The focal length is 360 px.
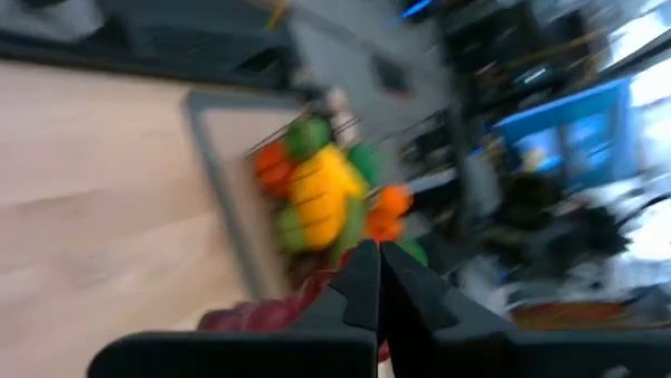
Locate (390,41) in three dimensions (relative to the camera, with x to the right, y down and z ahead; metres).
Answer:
(0.689, -1.828, 4.521)

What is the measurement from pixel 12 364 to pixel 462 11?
5.989m

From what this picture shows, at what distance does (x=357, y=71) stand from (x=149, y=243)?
3279 mm

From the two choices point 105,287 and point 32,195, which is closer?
point 32,195

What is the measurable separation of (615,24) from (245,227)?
206.83 inches

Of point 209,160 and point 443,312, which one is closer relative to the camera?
point 443,312

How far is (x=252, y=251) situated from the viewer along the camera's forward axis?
0.461 metres

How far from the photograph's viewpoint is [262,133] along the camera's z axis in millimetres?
543

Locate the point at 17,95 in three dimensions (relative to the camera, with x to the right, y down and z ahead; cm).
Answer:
(-24.9, -7.3, 28.7)

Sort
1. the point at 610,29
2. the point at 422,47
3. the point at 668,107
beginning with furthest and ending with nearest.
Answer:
the point at 422,47
the point at 610,29
the point at 668,107

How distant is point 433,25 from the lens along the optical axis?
5.462m

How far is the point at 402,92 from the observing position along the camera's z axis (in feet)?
14.536

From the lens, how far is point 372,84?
3.671 m

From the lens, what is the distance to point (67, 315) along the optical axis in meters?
0.274

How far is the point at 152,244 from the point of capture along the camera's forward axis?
1.144ft

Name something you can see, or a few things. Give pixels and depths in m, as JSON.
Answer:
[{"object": "basket", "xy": [322, 198], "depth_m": 0.445}]

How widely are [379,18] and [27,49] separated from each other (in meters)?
4.739

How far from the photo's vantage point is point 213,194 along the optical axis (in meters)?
0.431
